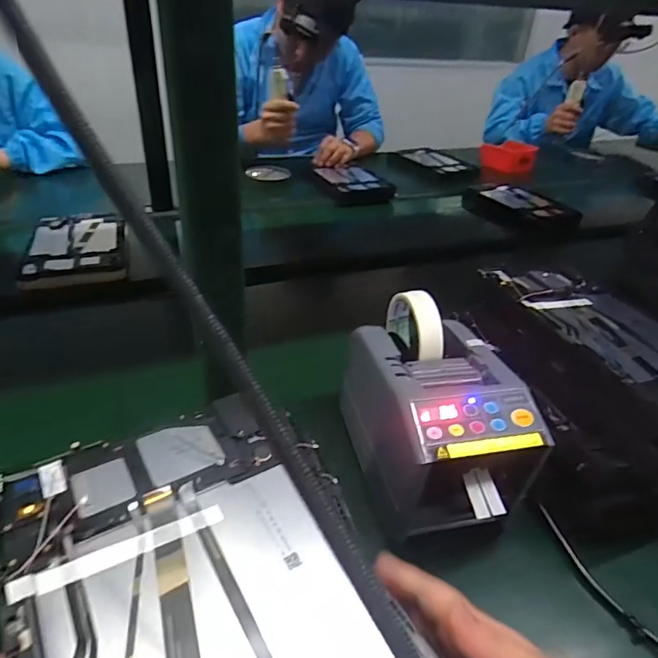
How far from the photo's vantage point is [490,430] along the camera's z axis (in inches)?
13.95

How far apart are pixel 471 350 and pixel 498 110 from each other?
160.6 cm

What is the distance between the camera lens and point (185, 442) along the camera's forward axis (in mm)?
291

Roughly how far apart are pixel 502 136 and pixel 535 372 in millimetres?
1483

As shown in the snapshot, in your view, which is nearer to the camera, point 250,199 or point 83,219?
point 83,219

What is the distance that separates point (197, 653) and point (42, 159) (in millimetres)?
1300

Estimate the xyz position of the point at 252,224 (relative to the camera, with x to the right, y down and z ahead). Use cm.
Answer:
(-23.2, -31.7, 148.1)

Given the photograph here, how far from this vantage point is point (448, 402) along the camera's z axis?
360 millimetres

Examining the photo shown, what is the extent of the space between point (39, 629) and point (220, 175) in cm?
28.0

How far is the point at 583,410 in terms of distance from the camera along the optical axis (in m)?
0.430

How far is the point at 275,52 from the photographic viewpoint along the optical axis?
1.329 metres

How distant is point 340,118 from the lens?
158.7 cm

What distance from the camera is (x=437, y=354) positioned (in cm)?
42.4

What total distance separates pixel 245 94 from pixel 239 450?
1327mm

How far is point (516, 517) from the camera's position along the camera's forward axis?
0.429 meters

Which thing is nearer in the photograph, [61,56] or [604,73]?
[61,56]

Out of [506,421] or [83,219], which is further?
[83,219]

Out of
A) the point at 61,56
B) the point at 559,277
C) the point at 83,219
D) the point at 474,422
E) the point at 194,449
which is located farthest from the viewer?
the point at 61,56

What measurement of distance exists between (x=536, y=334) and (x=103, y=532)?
398 mm

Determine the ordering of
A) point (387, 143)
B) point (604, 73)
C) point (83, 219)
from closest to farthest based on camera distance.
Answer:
point (83, 219)
point (604, 73)
point (387, 143)

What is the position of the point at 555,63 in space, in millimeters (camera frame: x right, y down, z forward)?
(760, -892, 1635)

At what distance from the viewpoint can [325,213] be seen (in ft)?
4.813

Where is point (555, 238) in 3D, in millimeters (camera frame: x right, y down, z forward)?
(582, -232, 1251)
